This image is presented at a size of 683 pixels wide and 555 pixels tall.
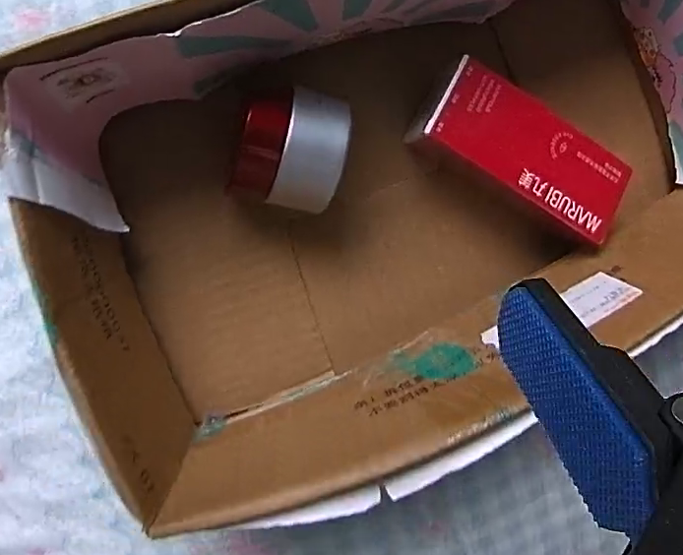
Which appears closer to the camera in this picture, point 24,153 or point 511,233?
point 24,153

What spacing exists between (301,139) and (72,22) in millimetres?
131

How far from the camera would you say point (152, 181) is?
262mm

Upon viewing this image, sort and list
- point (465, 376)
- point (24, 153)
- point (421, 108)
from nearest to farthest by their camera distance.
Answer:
point (24, 153), point (465, 376), point (421, 108)

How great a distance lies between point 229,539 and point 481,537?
134mm

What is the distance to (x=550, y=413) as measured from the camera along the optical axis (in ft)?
0.347

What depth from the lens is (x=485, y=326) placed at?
27.3cm

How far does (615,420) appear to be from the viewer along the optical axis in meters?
0.084

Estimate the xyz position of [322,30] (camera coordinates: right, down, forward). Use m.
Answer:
(-0.007, -0.103, 0.239)

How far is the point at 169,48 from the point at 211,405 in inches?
6.48

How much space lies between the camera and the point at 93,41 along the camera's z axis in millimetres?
173

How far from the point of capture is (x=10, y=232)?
10.10 inches

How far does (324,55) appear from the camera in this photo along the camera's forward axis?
26.9 centimetres

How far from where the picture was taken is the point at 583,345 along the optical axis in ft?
0.328

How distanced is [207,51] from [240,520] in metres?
0.170

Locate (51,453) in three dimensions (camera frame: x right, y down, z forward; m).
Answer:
(-0.137, 0.096, 0.271)

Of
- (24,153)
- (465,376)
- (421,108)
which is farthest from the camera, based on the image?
(421,108)

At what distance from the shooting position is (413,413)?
22.5cm

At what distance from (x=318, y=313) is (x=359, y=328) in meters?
0.021

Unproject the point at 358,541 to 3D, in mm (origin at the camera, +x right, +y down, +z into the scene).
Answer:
(13, 142, 303)

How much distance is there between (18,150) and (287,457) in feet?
0.482

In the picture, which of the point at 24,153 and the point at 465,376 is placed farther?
the point at 465,376

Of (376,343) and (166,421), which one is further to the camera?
(376,343)
